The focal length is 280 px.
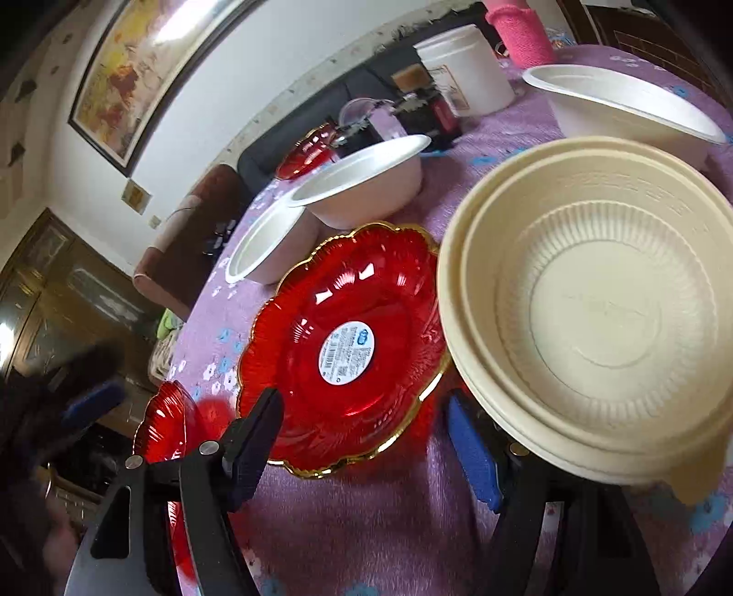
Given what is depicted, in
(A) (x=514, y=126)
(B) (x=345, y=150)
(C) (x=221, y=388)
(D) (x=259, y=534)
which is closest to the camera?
(D) (x=259, y=534)

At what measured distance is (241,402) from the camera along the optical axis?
0.16m

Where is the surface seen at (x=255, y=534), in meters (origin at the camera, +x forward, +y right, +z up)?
(0.139, -0.073, -0.148)

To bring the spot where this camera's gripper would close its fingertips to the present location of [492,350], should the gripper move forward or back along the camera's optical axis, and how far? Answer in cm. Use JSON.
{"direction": "back", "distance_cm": 4.3}

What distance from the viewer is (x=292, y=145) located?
4.042 ft

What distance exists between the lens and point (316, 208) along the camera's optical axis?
222 mm

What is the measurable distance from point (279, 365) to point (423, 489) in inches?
5.15

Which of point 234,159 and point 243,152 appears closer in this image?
point 243,152

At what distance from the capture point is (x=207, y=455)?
68 mm

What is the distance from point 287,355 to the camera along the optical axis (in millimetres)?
200

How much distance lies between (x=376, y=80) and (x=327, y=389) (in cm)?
135.7

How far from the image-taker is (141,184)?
62.21 inches

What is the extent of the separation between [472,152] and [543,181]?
127 millimetres

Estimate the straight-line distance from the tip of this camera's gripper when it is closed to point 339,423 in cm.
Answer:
2.3

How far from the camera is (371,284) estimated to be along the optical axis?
18.8 centimetres

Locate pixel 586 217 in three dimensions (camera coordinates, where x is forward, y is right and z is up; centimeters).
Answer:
(10.5, 11.6, 5.1)

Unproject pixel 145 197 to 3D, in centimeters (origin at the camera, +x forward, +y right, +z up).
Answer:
(169.6, -182.7, 100.3)

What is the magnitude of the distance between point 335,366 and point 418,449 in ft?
0.25

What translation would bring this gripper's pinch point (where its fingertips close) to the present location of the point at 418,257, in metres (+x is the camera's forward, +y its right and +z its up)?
(0.026, 0.031, 0.070)

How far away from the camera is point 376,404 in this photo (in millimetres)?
135

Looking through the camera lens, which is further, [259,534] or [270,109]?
[270,109]

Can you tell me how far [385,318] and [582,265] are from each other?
0.12m

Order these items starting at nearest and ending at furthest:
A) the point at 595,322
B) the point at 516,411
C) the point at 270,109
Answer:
the point at 516,411 < the point at 595,322 < the point at 270,109

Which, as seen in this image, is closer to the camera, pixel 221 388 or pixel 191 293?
pixel 221 388

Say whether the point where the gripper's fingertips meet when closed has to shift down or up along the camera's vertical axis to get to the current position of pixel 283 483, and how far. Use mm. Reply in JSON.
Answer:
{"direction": "down", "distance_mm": 70}

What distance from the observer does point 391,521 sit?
0.346 ft

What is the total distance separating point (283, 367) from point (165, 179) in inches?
90.50
